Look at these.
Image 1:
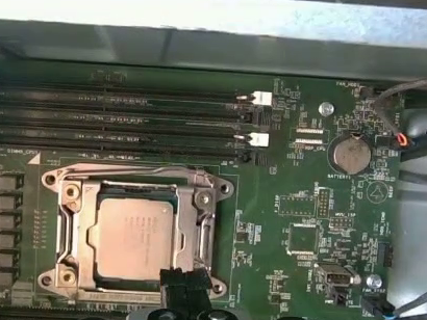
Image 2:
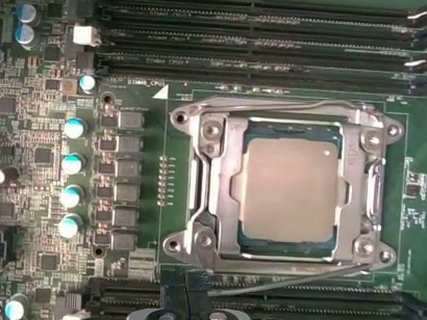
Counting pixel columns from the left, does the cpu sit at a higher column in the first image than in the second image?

No

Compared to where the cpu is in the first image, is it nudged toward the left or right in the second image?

Right

